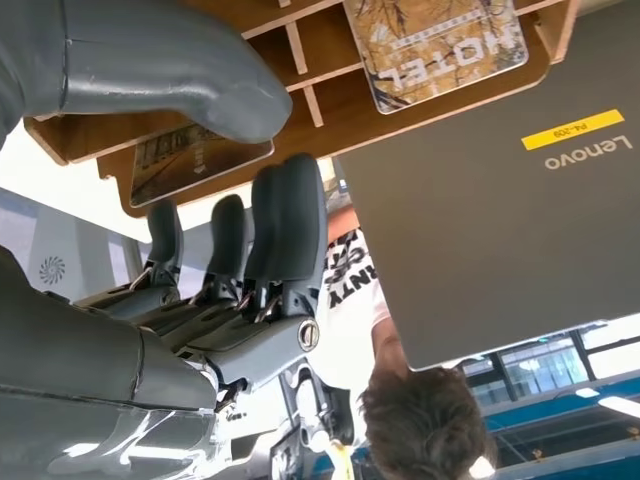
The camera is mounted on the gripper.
Q1. Can you estimate how far point <616, 135> is from point <602, 248> in centimetres?
A1. Looks like 8.8 centimetres.

Q2. Can you estimate how far point <397, 236> is from point <532, 263> in centimetres?
A2. Looks like 9.1 centimetres.

Q3. Can you estimate how far point <633, 149> is from point <577, 61> in centimetres?
A3. Looks like 8.9 centimetres.

Q4. So which is further, point <577, 61> or point <532, 263>?
A4. It would be point <577, 61>.

Q5. Compute the depth of point <602, 248> in camera coordinates. Report lengths in centimetres.
A5. 29.1 centimetres or so.

Q6. How far does point <397, 236> lie from the point of view of this shot in centimetres?
A6. 33.2 centimetres or so.

